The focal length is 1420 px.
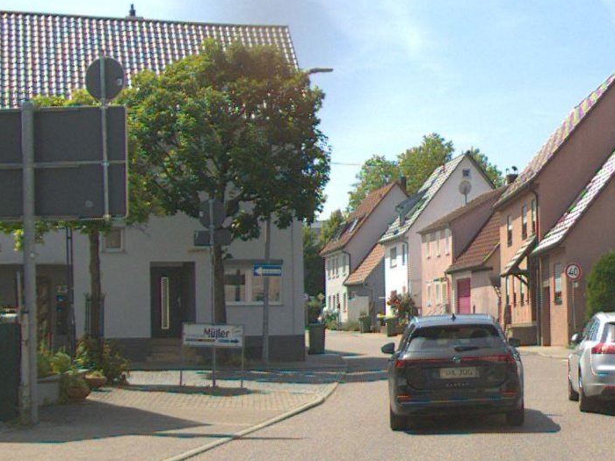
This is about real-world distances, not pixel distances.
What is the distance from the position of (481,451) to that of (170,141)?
21.8 metres

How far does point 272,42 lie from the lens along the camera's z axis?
45.3 meters

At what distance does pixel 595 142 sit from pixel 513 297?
990 centimetres

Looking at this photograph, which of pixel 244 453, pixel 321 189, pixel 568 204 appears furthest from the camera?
pixel 568 204

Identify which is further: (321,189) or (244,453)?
(321,189)

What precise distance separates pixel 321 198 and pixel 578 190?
18.7 m

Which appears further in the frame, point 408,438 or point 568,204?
point 568,204

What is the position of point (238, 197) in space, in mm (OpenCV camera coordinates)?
(-1746, -810, 37514)

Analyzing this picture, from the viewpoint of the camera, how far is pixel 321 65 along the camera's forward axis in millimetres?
39523

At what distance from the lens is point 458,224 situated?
77.4m

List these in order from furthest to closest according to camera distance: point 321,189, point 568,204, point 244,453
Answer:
point 568,204 > point 321,189 > point 244,453

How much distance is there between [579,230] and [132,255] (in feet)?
55.7

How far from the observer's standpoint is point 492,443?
1578 cm

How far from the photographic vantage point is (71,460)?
15.6 metres

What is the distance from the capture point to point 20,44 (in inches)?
1689

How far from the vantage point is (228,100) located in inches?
1432

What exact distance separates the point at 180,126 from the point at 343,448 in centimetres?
2029

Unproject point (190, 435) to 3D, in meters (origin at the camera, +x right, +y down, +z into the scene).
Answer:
(-1.51, 2.54, 18.77)

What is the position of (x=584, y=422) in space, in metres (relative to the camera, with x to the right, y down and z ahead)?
(3.61, 2.41, 18.29)

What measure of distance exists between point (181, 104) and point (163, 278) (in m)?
6.86

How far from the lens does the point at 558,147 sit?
2163 inches

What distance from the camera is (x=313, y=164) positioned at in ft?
123
